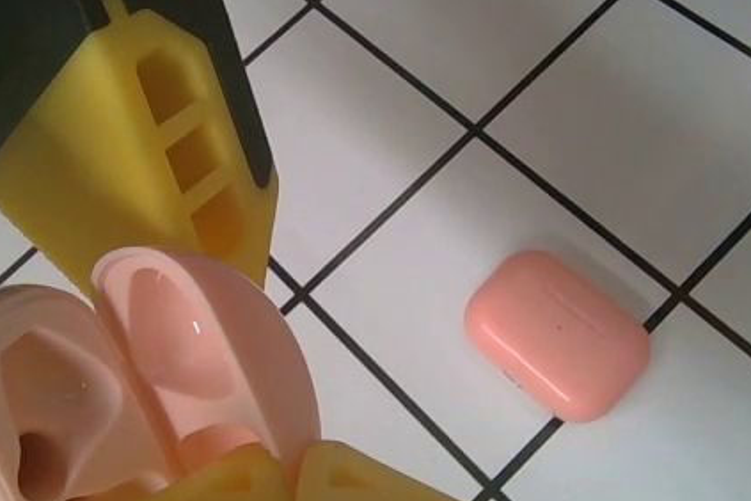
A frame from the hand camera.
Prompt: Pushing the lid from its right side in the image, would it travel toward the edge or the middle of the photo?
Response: The edge.

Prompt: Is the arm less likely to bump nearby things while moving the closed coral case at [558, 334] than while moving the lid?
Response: No.

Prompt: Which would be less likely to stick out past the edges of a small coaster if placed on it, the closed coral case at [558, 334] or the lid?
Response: The lid.

